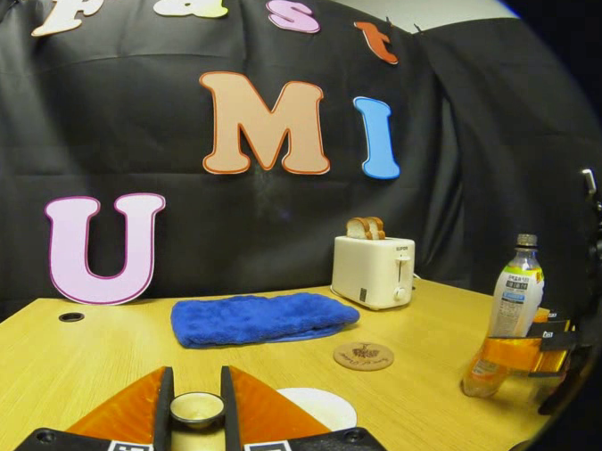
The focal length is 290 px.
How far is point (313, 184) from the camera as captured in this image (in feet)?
2.721

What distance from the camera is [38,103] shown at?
1.539 feet

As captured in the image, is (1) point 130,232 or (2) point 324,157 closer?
(1) point 130,232

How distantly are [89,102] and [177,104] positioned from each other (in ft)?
0.810

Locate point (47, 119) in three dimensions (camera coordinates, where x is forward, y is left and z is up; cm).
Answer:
(49.0, 63.4, 35.5)

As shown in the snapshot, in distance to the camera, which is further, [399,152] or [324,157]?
[399,152]

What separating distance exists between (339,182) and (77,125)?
777 mm

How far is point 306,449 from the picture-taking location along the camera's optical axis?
6.4 cm

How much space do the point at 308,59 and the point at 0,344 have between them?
1145 mm

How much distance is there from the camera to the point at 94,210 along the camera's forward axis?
1.861ft

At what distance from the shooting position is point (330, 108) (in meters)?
0.846

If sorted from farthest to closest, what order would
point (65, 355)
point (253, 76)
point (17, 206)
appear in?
point (253, 76)
point (17, 206)
point (65, 355)

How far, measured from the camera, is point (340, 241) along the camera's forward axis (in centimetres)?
79.1

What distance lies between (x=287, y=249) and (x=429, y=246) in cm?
65.8

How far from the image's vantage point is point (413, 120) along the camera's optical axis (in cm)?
105.5

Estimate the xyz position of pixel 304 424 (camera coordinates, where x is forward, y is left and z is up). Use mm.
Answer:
(87, -10, -86)

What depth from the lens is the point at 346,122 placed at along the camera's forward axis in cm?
88.1

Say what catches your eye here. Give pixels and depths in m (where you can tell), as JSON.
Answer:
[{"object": "teacup lid", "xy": [197, 409]}, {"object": "white toaster", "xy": [374, 271], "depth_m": 0.633}, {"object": "round coaster", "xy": [364, 356], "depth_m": 0.382}, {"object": "bottle", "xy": [510, 309]}, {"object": "blue towel", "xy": [264, 318], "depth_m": 0.462}]
